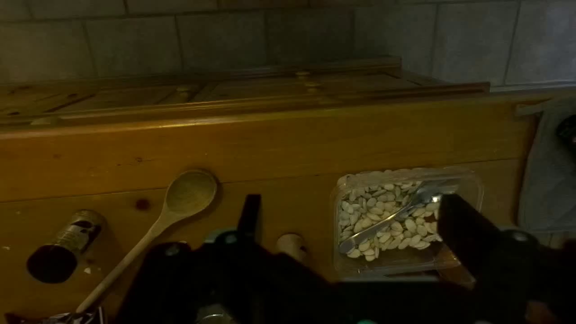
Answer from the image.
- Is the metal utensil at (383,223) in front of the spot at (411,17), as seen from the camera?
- Yes
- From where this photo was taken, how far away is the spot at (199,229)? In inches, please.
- Estimated at 18.0 in.
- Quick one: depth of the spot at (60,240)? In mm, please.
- That's 376 mm.
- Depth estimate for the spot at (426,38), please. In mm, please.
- It's 1235 mm away.
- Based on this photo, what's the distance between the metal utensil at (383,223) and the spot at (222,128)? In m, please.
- They're about 0.238 m apart.
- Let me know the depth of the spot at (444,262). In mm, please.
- The spot at (444,262) sits about 436 mm away.
